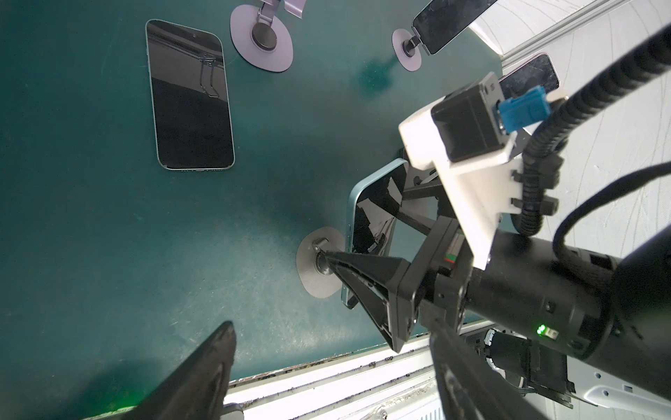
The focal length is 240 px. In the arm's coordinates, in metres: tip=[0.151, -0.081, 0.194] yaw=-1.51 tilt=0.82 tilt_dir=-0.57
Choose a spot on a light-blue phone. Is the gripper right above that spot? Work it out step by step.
Light-blue phone: pixel (371, 222)
Going straight down, the gripper lands at: (232, 279)
Gap right in the image ≈ 0.083 m
Gap up in the image ≈ 0.052 m
Image right, in the arm's axes = (cos(yaw), sin(yaw)) = (cos(-1.51), sin(-1.51)) = (0.061, -0.998)
Image up, in the arm's axes = (-sin(yaw), cos(yaw)) = (0.998, 0.061)
Move = gap right × image right + gap up × image up = 0.083 × (0.061, -0.998) + 0.052 × (0.998, 0.061) = (0.057, -0.080) m
Goal = tip + move = (0.151, -0.081) + (0.057, -0.080) = (0.208, -0.161) m
Length of the move = √(0.057² + (-0.080)²) = 0.098 m
Lined up (within 0.02 m)? 0.098 ≥ 0.02, so no
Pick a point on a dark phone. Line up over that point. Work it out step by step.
Dark phone: pixel (185, 51)
Going straight down, the gripper lands at: (232, 279)
Gap right in the image ≈ -0.063 m
Gap up in the image ≈ 0.228 m
Image right, in the arm's axes = (cos(yaw), sin(yaw)) = (cos(-1.51), sin(-1.51)) = (0.061, -0.998)
Image up, in the arm's axes = (-sin(yaw), cos(yaw)) = (0.998, 0.061)
Move = gap right × image right + gap up × image up = -0.063 × (0.061, -0.998) + 0.228 × (0.998, 0.061) = (0.224, 0.077) m
Goal = tip + move = (0.151, -0.081) + (0.224, 0.077) = (0.375, -0.004) m
Length of the move = √(0.224² + 0.077²) = 0.237 m
Already lined up (within 0.02 m)? 0.237 ≥ 0.02, so no
